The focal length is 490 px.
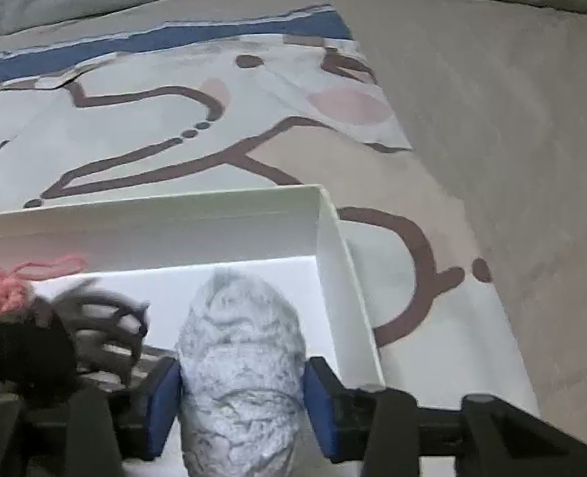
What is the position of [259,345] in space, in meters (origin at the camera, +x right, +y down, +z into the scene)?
(-0.009, 0.028, 0.127)

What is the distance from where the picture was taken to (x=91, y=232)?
24.4cm

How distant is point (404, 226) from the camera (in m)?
0.26

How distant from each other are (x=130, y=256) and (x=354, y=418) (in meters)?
0.19

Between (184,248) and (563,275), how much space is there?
24.2cm

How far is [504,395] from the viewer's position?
0.20 metres

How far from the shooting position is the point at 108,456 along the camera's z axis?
66mm

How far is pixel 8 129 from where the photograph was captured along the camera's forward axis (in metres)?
0.35

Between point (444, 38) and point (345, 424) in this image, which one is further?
point (444, 38)

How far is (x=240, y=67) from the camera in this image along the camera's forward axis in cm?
40.0

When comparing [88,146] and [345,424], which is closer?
[345,424]

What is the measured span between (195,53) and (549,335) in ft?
1.18

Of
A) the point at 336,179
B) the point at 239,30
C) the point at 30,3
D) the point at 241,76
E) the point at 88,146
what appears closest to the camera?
the point at 336,179

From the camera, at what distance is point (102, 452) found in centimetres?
6.6

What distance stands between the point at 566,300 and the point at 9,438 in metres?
0.31

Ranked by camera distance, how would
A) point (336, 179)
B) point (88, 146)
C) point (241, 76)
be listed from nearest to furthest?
1. point (336, 179)
2. point (88, 146)
3. point (241, 76)

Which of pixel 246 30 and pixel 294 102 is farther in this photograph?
pixel 246 30

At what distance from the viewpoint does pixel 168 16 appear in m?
0.52

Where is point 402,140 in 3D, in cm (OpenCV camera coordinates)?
(7.8, -6.9, 34.1)

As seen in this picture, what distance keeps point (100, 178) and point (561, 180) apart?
35.0 centimetres

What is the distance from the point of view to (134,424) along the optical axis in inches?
3.46

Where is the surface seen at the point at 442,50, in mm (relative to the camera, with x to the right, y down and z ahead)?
(162, -200, 485)

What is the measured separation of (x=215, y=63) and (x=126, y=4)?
0.812 feet
